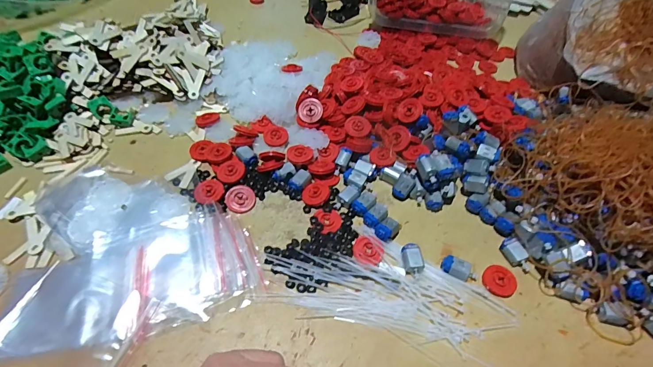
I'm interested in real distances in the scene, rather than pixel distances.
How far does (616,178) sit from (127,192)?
0.51 meters

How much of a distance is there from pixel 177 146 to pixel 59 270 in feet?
0.60

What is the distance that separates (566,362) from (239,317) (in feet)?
0.99

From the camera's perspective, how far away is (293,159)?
42.3 centimetres

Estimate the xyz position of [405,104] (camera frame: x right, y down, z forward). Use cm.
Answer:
(10.1, -10.1, 44.5)

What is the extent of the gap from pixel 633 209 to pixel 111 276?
499 millimetres

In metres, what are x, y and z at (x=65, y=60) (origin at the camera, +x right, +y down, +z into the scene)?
(-0.344, -0.162, 0.459)

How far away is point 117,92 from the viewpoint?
1.526 feet

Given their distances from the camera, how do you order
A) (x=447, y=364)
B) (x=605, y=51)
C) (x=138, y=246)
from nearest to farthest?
1. (x=447, y=364)
2. (x=138, y=246)
3. (x=605, y=51)

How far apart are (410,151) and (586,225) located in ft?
0.64

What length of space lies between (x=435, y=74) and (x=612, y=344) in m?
0.39

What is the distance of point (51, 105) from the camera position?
0.44 m

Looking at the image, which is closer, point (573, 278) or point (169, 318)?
point (169, 318)

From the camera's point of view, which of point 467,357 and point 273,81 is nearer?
point 467,357

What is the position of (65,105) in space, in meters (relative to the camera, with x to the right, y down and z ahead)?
(-0.338, -0.100, 0.449)

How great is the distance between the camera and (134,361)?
0.967 ft

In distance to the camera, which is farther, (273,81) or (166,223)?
(273,81)

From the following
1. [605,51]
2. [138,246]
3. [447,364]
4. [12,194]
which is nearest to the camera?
[447,364]

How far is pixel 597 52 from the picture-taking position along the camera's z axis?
1.506ft

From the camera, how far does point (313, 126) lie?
1.513 ft

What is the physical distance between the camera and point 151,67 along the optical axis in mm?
474

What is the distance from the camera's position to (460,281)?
0.36m

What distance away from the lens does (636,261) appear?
346 millimetres
